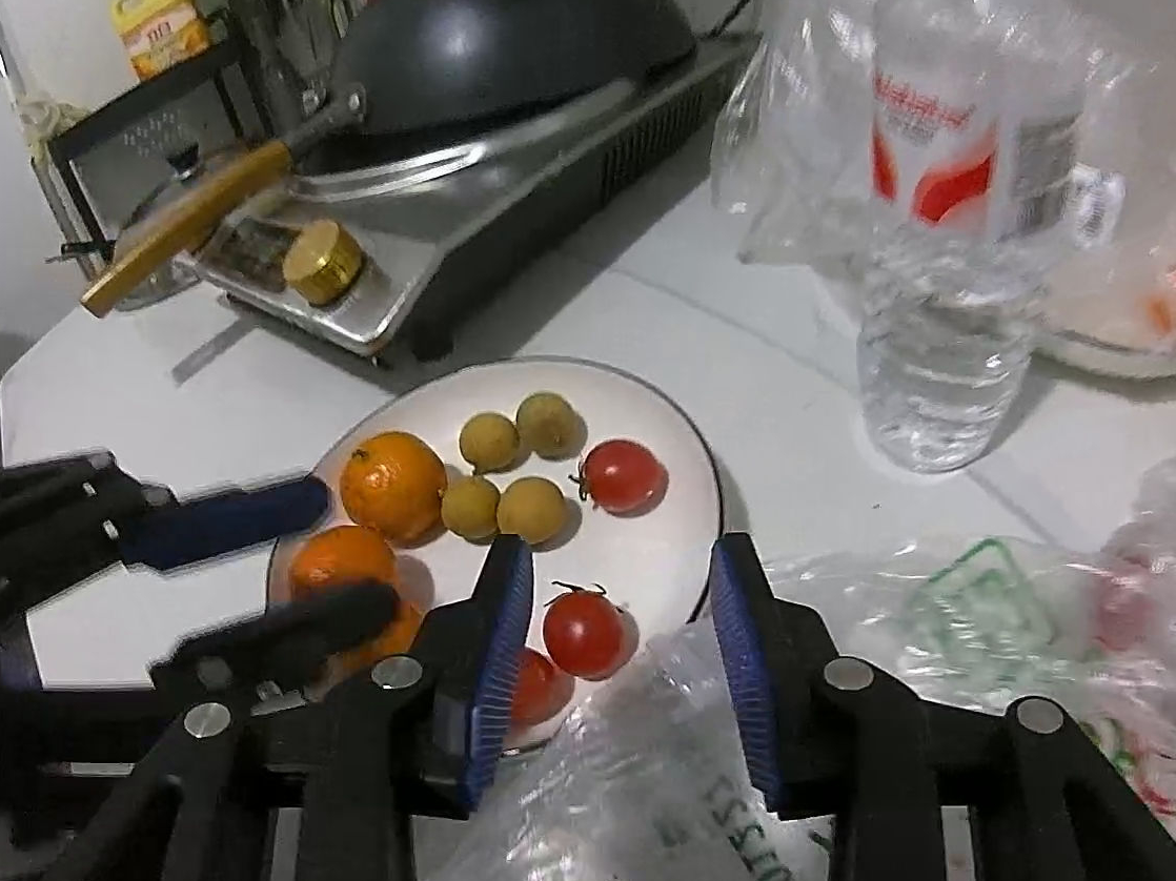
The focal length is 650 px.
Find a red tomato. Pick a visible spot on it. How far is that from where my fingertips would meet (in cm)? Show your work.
Where the fingertips would meet: at (626, 558), depth ~ 12.9 cm
Red tomato: at (620, 478), depth ~ 23.4 cm
Ahead = object depth - fingertip depth = 23.4 - 12.9 = 10.5 cm
Right of the fingertips ~ -0.1 cm
Down from the fingertips ~ -0.1 cm
Total distance = sqrt(ahead**2 + right**2 + down**2) = sqrt(10.5**2 + (-0.1)**2 + (-0.1)**2) = 10.5 cm
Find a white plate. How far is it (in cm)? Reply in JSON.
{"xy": [649, 558], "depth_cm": 22.7}
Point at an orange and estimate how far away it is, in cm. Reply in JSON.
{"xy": [392, 483], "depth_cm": 23.2}
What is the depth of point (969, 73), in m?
0.141
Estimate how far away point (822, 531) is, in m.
0.231
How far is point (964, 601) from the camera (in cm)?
17.5
